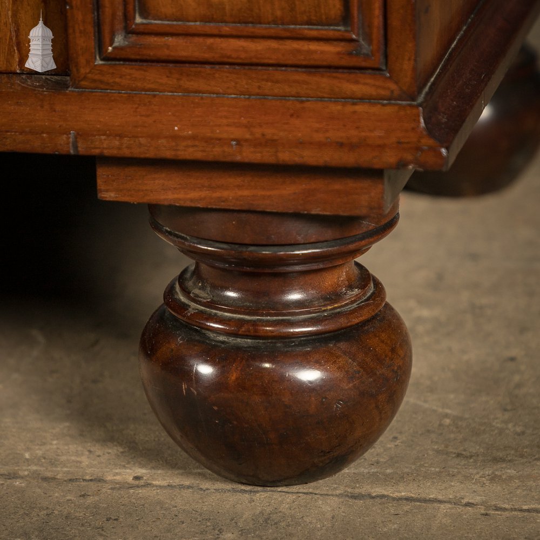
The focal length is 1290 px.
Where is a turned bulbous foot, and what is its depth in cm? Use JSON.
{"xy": [275, 348], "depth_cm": 60.9}
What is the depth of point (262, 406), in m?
0.603
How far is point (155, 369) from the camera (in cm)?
63.0
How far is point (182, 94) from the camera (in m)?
0.554
